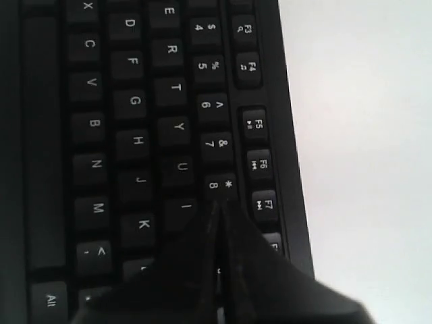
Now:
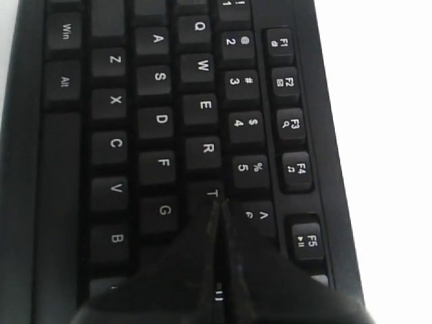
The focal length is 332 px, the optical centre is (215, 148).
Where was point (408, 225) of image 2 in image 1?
[343, 121]
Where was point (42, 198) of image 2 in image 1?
[27, 90]
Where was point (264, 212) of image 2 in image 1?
[220, 101]
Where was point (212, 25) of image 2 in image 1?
out of view
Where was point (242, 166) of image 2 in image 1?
[202, 63]
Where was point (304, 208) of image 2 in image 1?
[254, 99]
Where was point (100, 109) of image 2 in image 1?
[74, 13]
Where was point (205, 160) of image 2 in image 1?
[169, 58]
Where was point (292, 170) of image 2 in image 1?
[244, 67]
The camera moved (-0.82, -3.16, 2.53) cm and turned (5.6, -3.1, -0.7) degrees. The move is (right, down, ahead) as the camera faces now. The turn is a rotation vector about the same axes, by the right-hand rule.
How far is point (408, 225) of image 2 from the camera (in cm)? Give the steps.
Match in image 1: (343, 121)
Lens distortion: small
Corrected for the turn = (343, 121) rotated by (-5.6, 3.1, 0.7) degrees = (364, 155)
Parallax in y = 155 − 225 = -70 px
Pixels from centre = 155 − 148 = 7 px
Depth = (focal length × move down − pixels from centre × move ahead) ÷ parallax = (332 × (-3.16) − 7 × 2.53) ÷ (-70) = (-1049.12 − 17.71) ÷ (-70) = -1066.83 ÷ (-70) = 15.2 cm
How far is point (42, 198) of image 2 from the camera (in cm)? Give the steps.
Match in image 1: (27, 90)
Lens distortion: small
Corrected for the turn = (27, 90) rotated by (-5.6, 3.1, 0.7) degrees = (53, 122)
Parallax in y = 122 − 198 = -76 px
Pixels from centre = 122 − 148 = -26 px
Depth = (focal length × move down − pixels from centre × move ahead) ÷ parallax = (332 × (-3.16) − (-26) × 2.53) ÷ (-76) = (-1049.12 − (-65.78)) ÷ (-76) = -983.34 ÷ (-76) = 12.9 cm
